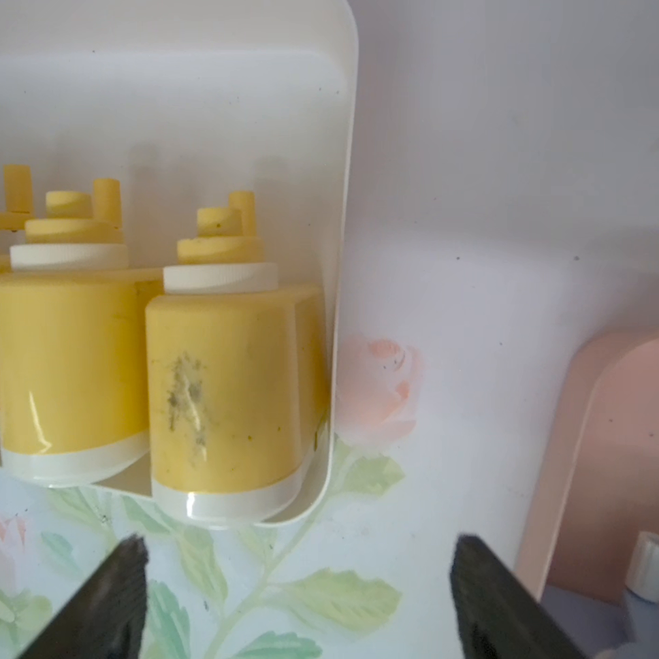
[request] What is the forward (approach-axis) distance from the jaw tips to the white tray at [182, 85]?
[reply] ~0.161 m
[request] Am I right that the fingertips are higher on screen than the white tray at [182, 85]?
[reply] no
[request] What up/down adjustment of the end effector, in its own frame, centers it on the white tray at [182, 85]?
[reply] up: 0.074 m
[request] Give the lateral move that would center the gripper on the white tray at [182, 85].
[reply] left: 0.055 m
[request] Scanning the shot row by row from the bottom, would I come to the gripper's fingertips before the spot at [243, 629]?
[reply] no
